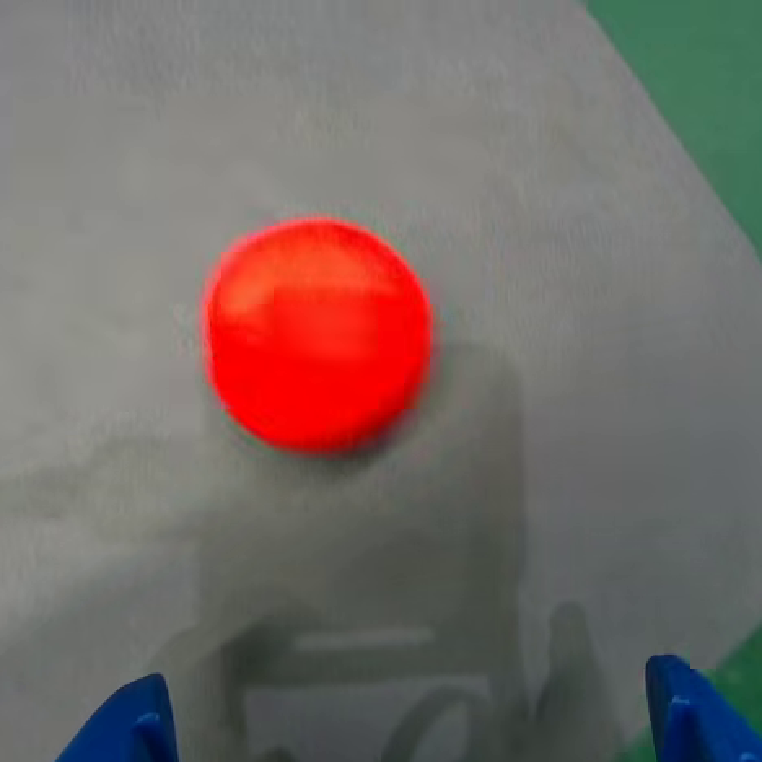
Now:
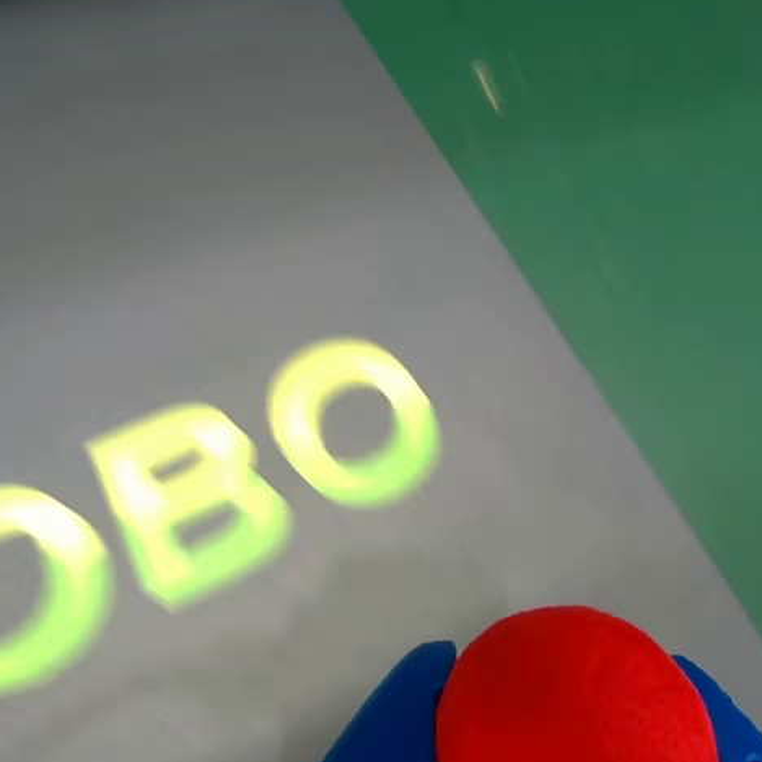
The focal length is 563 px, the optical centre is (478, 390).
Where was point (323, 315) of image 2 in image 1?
out of view
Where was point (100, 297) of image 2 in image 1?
out of view
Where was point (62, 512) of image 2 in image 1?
out of view
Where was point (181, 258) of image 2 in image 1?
out of view
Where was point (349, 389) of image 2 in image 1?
out of view
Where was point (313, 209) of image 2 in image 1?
out of view
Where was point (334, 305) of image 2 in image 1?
out of view
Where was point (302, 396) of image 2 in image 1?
out of view
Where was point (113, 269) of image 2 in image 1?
out of view
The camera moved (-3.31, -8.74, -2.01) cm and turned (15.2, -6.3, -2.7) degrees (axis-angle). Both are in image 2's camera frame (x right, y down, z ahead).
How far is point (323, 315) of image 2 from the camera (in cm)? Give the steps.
In image 1: out of view, so can't triangulate
Depth ≈ 14.3 cm
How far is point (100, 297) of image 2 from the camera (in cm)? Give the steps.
In image 1: out of view, so can't triangulate
Depth ≈ 13.6 cm
